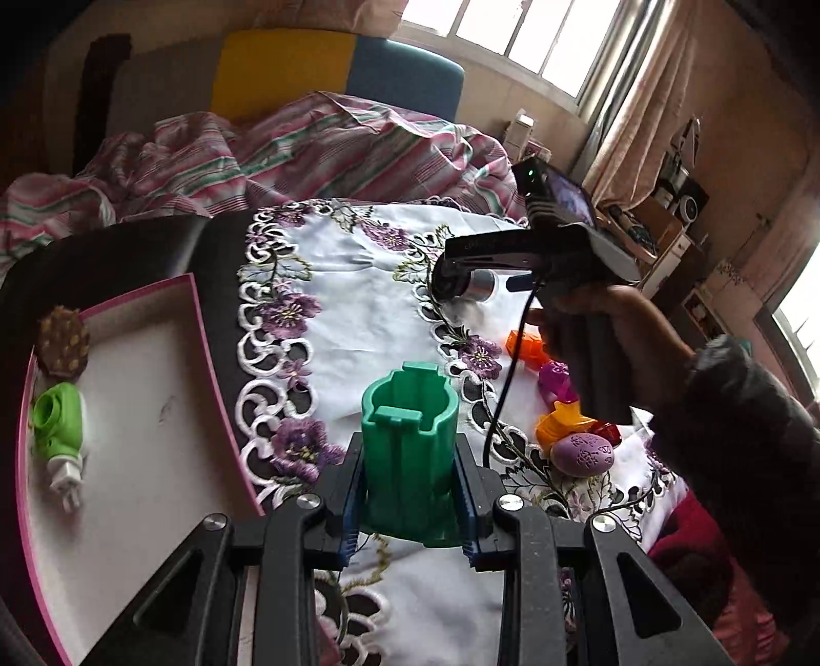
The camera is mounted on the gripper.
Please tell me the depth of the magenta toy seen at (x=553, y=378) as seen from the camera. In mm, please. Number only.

293

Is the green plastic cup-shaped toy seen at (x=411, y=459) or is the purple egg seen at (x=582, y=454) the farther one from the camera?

purple egg

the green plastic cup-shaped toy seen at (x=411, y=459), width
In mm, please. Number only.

26

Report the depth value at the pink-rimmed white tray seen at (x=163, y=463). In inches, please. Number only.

6.0

